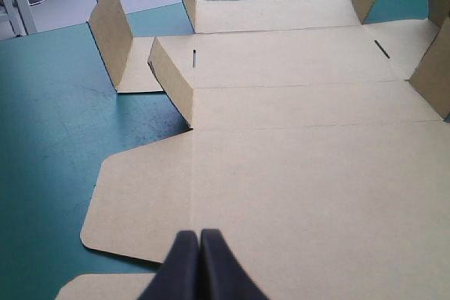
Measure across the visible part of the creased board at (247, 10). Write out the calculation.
True size ≈ 29.0 cm
Opposite edges: (186, 10), (353, 10)
Apparent size = 353 - 186 = 167 px
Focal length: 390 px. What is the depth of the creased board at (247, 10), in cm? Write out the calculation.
Depth = focal length × true size / apparent size = 390 × 29.0 / 167 = 67.7 cm
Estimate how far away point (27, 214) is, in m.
0.359
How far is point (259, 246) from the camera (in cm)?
31.8
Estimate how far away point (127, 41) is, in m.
0.595
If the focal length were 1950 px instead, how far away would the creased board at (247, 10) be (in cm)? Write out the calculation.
Depth = focal length × true size / apparent size = 1950 × 29.0 / 167 = 338.6 cm
